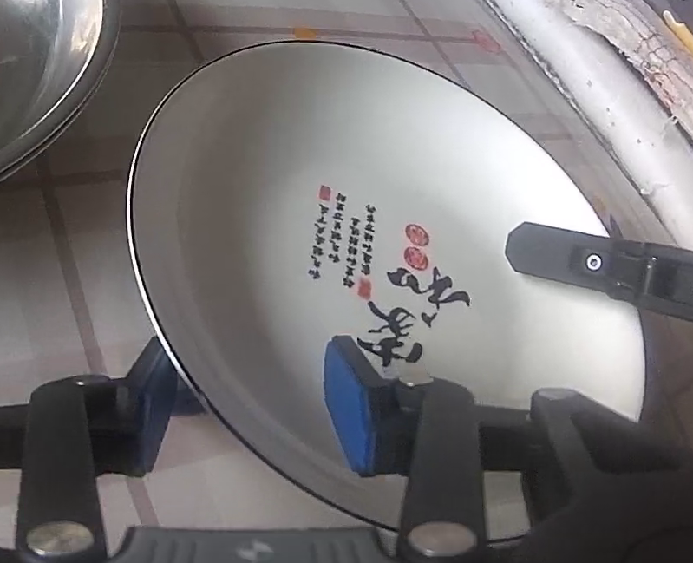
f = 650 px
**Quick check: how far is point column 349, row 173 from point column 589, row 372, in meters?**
About 0.11 meters apart.

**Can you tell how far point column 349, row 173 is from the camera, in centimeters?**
Maybe 22 centimeters.

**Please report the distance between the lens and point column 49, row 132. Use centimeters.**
Around 15 centimeters.

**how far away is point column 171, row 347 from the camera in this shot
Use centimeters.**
It's 14 centimeters away.

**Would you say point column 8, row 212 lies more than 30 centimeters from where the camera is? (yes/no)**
No

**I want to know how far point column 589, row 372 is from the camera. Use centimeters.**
About 21 centimeters from the camera.

